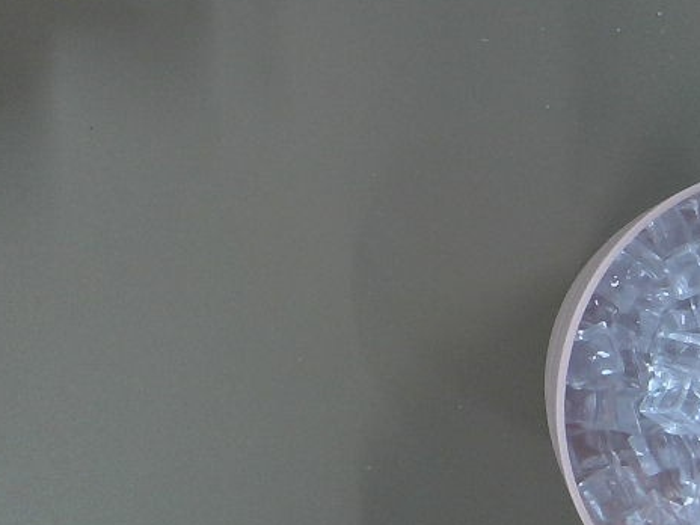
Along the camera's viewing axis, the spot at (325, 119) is 37.3 centimetres out.
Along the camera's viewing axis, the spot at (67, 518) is 37.4 centimetres out.
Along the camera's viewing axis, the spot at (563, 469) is 28.8 centimetres out.
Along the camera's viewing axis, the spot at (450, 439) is 38.3 centimetres out.
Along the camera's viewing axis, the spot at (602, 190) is 38.2 centimetres out.
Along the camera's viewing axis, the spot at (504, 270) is 38.1 centimetres out.
